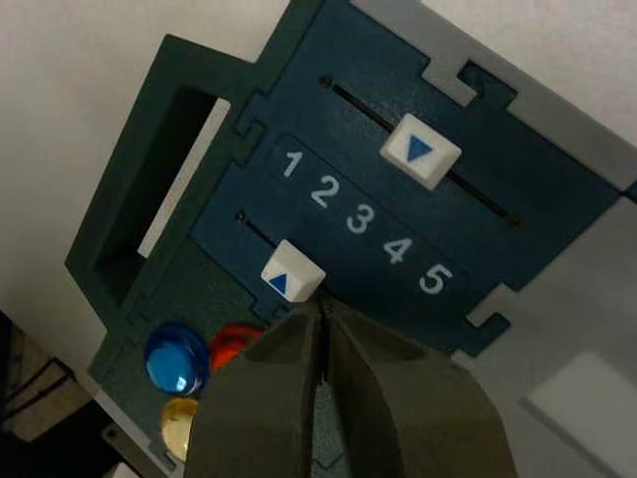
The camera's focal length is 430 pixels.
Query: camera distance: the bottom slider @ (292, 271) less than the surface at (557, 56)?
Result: yes
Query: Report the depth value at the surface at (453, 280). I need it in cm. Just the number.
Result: 13.3
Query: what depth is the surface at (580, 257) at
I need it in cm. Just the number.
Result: 12.1
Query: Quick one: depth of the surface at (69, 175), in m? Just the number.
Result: 0.294
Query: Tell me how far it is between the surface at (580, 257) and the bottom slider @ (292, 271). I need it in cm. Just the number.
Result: 8.4
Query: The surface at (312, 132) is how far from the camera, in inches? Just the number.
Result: 5.4
